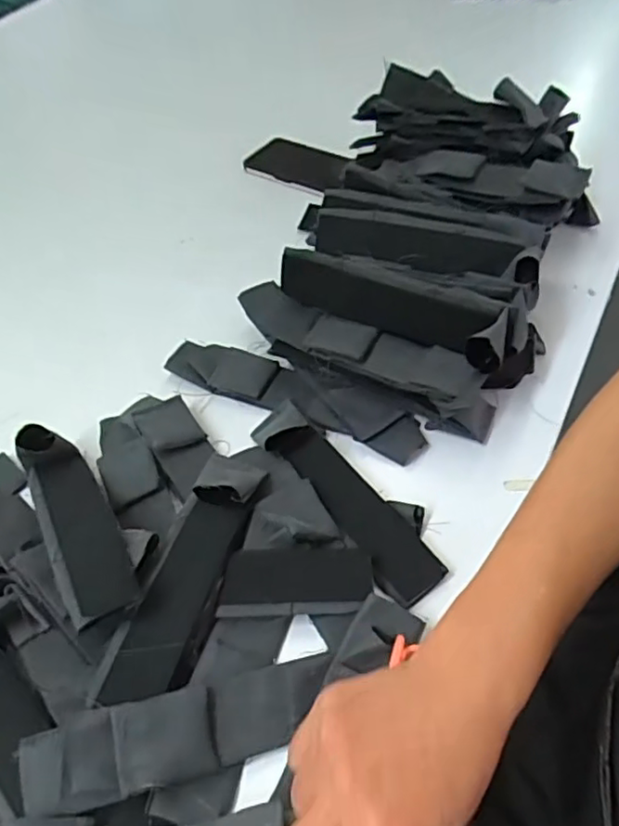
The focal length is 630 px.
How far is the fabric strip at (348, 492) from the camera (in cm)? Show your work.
Edges: (273, 412), (428, 594)
True size ≈ 17.9 cm
Size in pixels = √((428 − 273)² + (594 − 412)²) = 239 px
Depth = focal length × true size ÷ size in pixels = 630 × 17.9 ÷ 239 = 47.2 cm
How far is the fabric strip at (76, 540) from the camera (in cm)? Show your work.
Edges: (37, 425), (99, 621)
True size ≈ 14.3 cm
Size in pixels = √((99 − 37)² + (621 − 425)²) = 206 px
Depth = focal length × true size ÷ size in pixels = 630 × 14.3 ÷ 206 = 43.7 cm
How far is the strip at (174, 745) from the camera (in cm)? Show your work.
Edges: (20, 782), (319, 692)
True size ≈ 18.0 cm
Size in pixels = √((319 − 20)² + (782 − 692)²) = 312 px
Depth = focal length × true size ÷ size in pixels = 630 × 18.0 ÷ 312 = 36.3 cm
